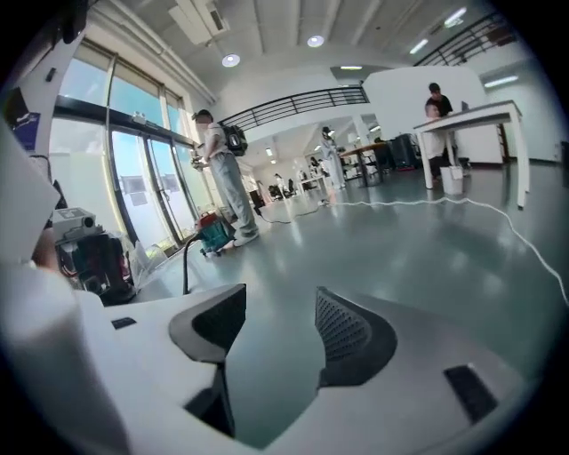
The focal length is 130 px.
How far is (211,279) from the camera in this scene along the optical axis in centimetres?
91.1

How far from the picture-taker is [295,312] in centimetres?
47.0

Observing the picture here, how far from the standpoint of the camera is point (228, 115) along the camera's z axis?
156.04 inches

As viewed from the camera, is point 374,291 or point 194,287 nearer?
point 374,291

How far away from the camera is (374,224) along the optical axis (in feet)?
2.935

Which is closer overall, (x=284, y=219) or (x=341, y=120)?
(x=284, y=219)

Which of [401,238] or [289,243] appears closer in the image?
[401,238]

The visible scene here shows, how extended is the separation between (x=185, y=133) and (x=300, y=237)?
4.532 meters

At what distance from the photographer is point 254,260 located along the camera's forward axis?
1.014 metres

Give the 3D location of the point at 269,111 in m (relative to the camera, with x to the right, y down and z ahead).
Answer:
(-0.435, -3.998, 3.957)

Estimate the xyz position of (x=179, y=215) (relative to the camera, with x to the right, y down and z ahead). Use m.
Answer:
(-2.124, -0.172, 2.382)

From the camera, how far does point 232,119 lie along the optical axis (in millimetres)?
4025

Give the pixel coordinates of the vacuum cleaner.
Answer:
(213,235)

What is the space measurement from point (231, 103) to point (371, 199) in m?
5.625

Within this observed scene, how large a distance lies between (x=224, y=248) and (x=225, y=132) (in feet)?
4.566

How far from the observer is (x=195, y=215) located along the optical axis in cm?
284.3

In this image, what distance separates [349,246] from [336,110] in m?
5.466

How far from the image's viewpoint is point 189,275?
42.92 inches

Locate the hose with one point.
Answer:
(185, 262)
